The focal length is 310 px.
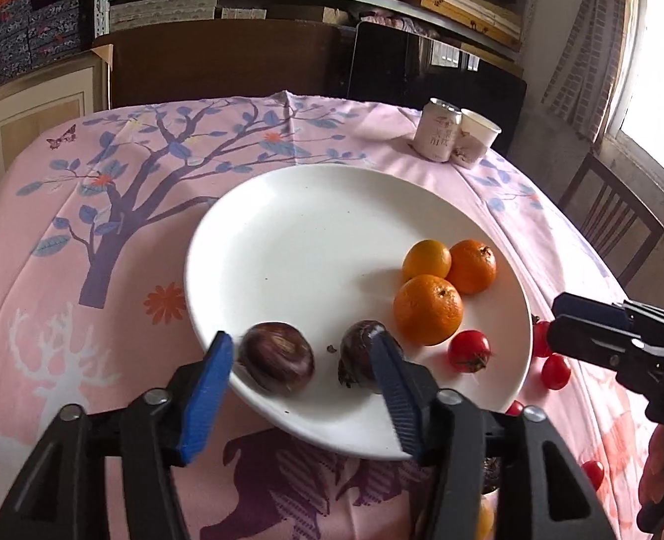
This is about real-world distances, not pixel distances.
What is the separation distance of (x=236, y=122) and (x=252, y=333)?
359 mm

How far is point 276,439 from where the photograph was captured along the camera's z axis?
0.485ft

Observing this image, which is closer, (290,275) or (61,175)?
(290,275)

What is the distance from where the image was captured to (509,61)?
1.088 meters

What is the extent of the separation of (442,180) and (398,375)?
374 millimetres

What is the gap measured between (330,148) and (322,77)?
0.803 m

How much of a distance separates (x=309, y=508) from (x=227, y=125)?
446 mm

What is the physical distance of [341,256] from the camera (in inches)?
9.67

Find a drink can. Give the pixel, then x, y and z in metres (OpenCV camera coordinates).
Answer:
[440, 134], at (0.169, -0.201, 0.409)

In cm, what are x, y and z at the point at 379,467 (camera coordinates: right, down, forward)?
(3.0, 11.2, 14.7)

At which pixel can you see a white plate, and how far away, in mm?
(306, 243), 245 mm

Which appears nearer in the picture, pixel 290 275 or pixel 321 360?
pixel 321 360

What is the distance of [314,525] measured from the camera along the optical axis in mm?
117

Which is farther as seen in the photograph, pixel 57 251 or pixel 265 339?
pixel 57 251

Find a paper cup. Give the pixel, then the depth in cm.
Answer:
[474, 136], 41.0 cm

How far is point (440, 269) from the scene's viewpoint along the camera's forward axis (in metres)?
0.215

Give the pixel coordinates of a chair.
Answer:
(614, 218)

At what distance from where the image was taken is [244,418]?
0.498 feet

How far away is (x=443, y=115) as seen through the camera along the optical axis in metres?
0.390

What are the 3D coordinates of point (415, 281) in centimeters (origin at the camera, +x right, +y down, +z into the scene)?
(5.3, 0.7, 19.0)

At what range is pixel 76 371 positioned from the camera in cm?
13.4
